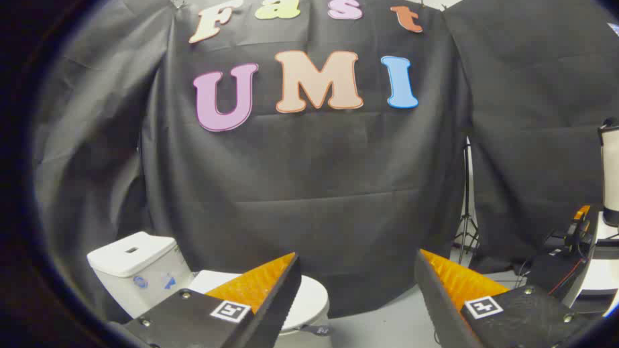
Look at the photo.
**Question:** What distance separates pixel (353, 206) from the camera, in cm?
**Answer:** 86.2 cm

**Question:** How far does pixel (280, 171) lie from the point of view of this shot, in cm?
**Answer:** 87.5 cm

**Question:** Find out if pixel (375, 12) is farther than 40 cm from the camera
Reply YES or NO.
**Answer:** YES

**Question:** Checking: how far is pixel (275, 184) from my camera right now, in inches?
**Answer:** 34.5 in

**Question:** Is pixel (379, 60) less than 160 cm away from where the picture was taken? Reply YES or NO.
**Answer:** YES

